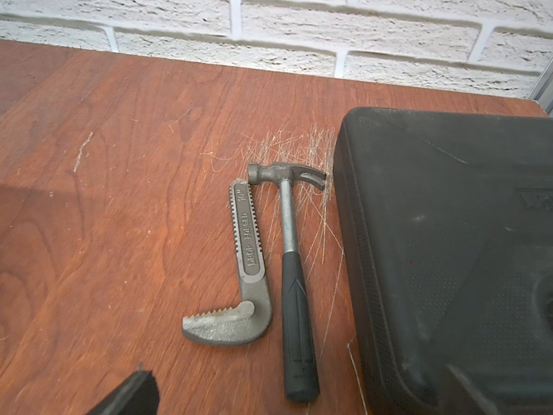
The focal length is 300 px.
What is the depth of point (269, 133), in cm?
29.9
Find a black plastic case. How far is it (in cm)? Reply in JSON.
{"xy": [524, 231], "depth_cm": 15.5}
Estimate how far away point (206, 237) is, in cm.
21.1
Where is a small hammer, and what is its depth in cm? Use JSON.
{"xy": [283, 172], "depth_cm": 23.8}
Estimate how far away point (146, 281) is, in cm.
18.9
